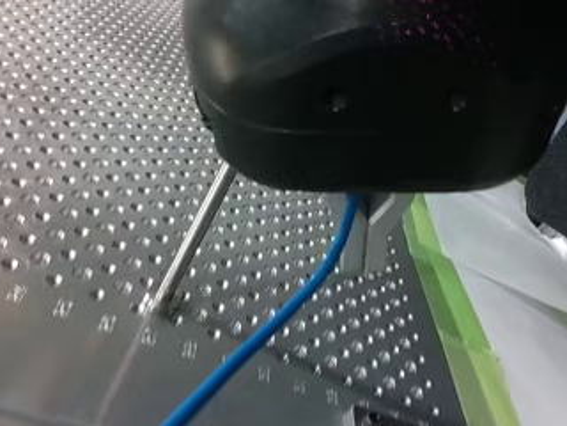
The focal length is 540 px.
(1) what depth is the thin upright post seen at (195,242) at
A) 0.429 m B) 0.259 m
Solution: B) 0.259 m
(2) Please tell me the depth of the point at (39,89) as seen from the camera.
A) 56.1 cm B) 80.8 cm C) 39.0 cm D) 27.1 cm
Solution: C) 39.0 cm
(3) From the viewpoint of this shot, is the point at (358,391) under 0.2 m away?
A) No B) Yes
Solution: A) No
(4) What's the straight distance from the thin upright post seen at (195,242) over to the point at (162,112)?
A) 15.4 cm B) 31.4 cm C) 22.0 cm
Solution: C) 22.0 cm
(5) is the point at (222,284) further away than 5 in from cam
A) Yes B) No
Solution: A) Yes
